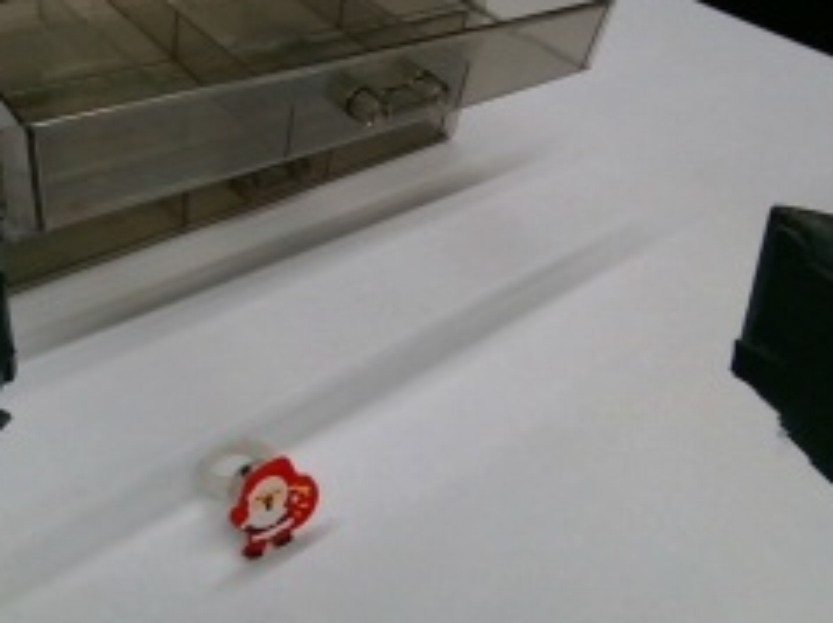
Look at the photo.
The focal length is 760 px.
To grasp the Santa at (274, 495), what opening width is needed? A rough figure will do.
I'd say 23mm.
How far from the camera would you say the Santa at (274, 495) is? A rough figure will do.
Roughly 191mm from the viewpoint.
